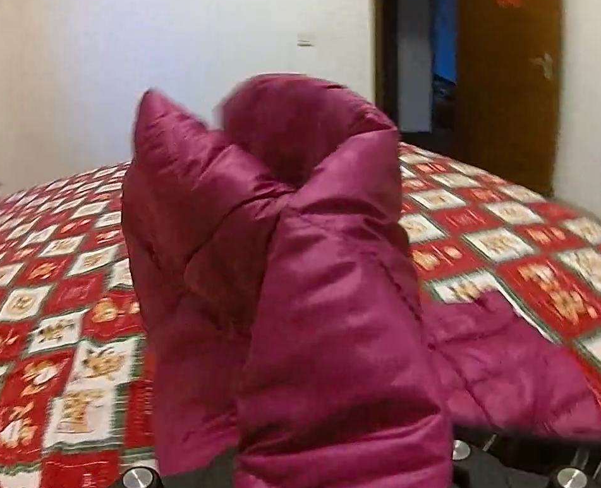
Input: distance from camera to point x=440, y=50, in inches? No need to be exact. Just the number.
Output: 147
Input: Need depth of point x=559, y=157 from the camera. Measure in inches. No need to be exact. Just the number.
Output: 75
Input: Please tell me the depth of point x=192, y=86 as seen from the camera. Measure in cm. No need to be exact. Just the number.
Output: 196
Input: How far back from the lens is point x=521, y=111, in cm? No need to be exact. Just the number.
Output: 203
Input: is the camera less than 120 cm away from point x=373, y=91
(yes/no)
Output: No.
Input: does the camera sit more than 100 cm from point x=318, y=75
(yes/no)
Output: Yes.
